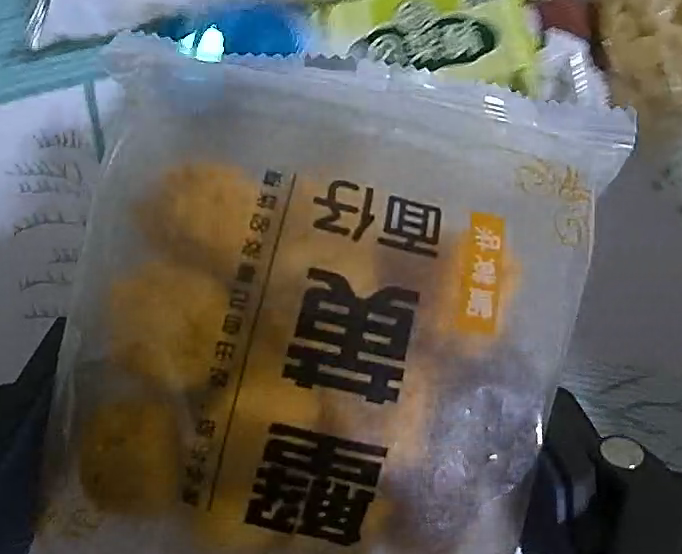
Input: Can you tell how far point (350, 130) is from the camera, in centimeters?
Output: 9.3 centimeters.
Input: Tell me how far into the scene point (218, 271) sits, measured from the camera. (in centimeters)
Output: 8.5 centimeters.
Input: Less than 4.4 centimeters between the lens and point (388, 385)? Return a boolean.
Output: False
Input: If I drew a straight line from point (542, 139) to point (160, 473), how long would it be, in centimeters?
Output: 8.3 centimeters.
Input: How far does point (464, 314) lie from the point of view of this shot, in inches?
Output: 3.5 inches.
